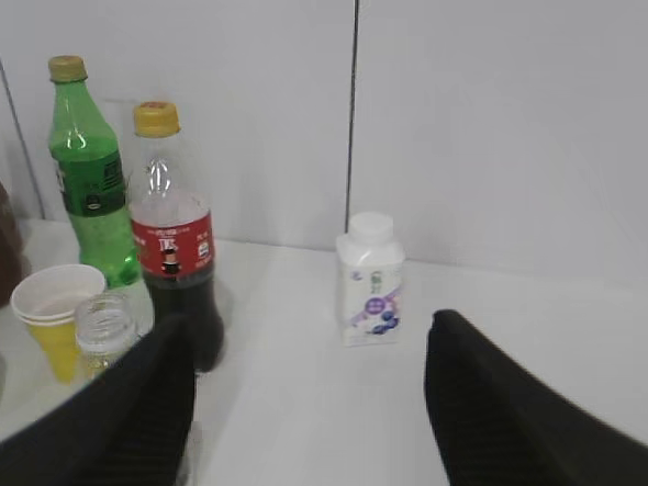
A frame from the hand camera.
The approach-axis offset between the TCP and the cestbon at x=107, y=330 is 154 mm.
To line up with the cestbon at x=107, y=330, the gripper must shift left.
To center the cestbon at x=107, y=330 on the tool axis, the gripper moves 111 mm to the left and 93 mm down.
